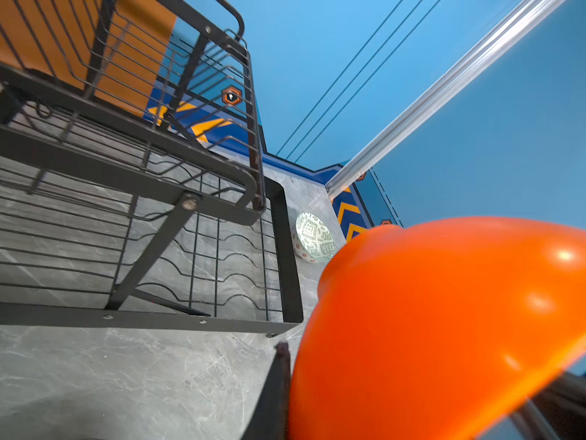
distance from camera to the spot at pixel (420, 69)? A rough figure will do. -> It's 23 inches away.
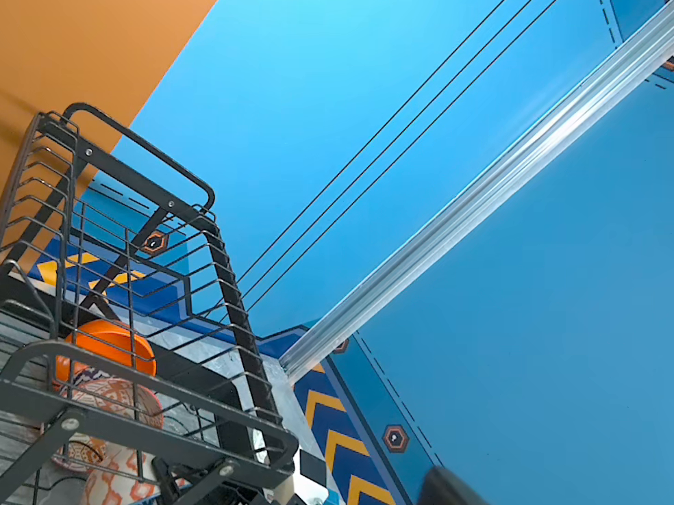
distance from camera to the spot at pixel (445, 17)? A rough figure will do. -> It's 26 inches away.
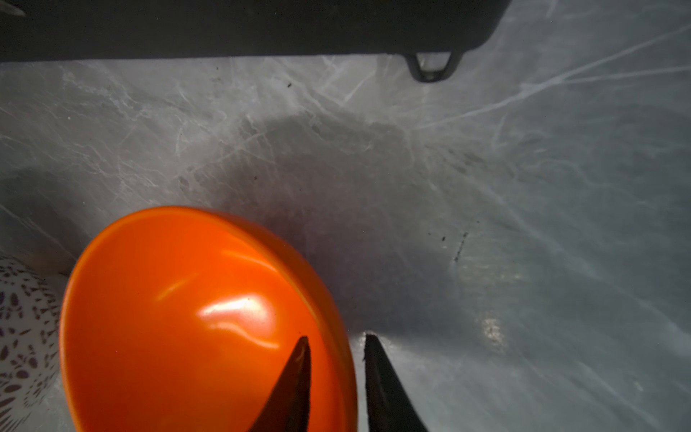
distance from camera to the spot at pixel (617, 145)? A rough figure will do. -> It's 4 inches away.
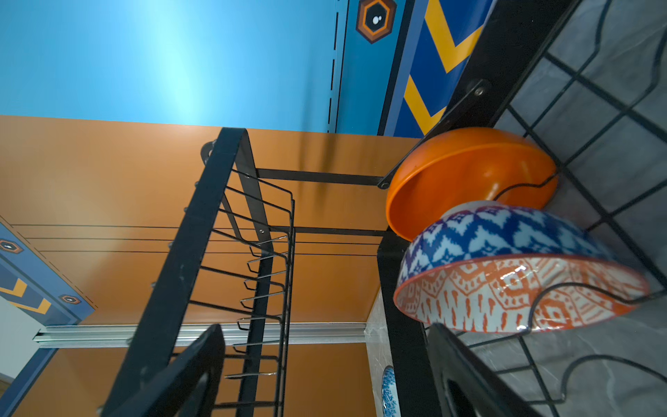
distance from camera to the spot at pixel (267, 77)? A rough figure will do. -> It's 12 inches away.
